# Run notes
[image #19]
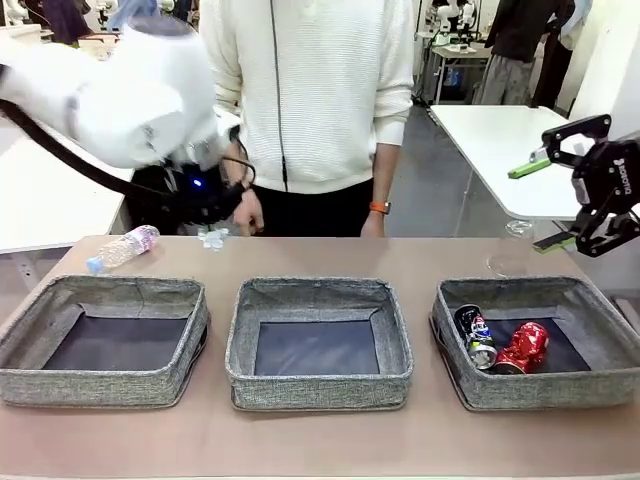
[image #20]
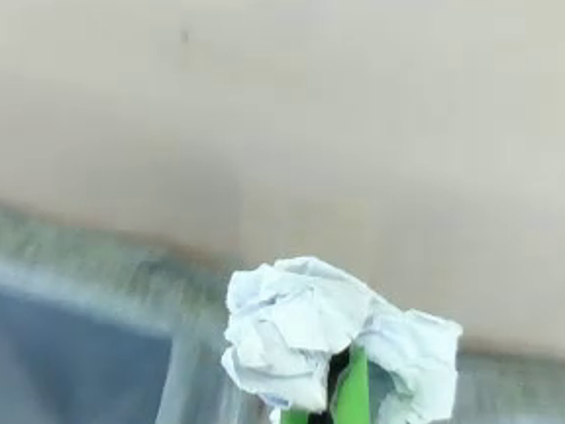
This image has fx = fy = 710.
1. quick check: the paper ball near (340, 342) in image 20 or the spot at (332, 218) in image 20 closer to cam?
the paper ball near (340, 342) in image 20
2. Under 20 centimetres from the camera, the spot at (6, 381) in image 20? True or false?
false
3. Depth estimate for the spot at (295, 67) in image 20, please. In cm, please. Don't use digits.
thirty-two centimetres
